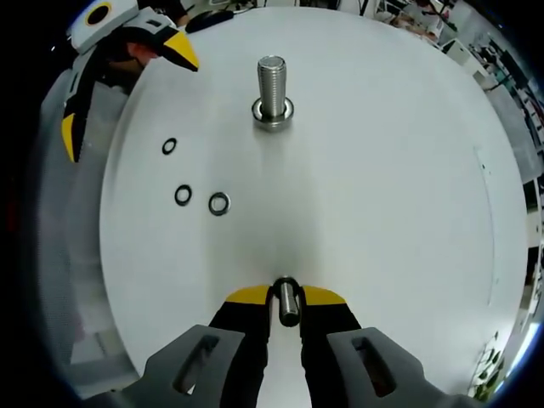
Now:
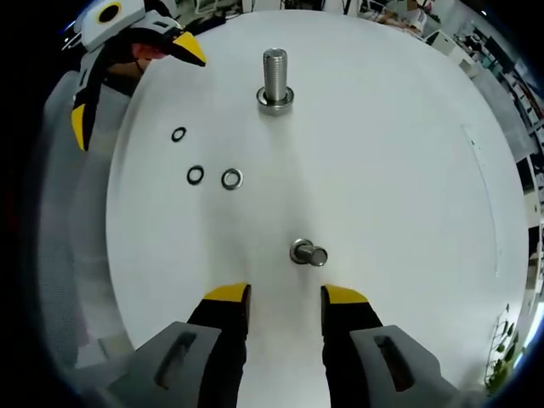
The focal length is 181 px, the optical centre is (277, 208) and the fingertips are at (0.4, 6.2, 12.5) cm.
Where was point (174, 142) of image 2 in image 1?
[165, 155]
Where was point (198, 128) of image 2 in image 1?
[189, 140]
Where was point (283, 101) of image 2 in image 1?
[281, 117]
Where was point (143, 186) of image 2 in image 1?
[133, 199]
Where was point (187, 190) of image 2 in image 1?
[174, 211]
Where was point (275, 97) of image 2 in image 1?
[272, 112]
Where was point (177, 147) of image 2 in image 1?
[167, 160]
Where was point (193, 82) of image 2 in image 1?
[189, 86]
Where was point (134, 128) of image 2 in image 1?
[128, 134]
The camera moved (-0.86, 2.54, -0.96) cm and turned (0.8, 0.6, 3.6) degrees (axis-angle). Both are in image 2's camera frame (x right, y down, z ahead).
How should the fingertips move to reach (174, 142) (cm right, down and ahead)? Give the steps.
In image 1: (165, 155)
Lens distortion: too large to triangulate
Depth by eye ≈ 16.1 cm
Right of the camera ≈ -11.0 cm
Down from the camera ≈ -7.0 cm
Offset = (right, down, depth) − fingertips = (-11.0, -7.0, 16.1) − (0.4, 6.2, 12.5) = (-11.4, -13.2, 3.6) cm
Would the fingertips close on that exact spot? no
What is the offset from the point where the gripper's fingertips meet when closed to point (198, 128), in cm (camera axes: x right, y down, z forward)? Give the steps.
In image 1: (189, 140)
Lens distortion: too large to triangulate
Depth by eye ≈ 16.3 cm
Right of the camera ≈ -8.3 cm
Down from the camera ≈ -8.3 cm
Offset = (right, down, depth) − fingertips = (-8.3, -8.3, 16.3) − (0.4, 6.2, 12.5) = (-8.7, -14.5, 3.8) cm
Would the fingertips close on that exact spot? no
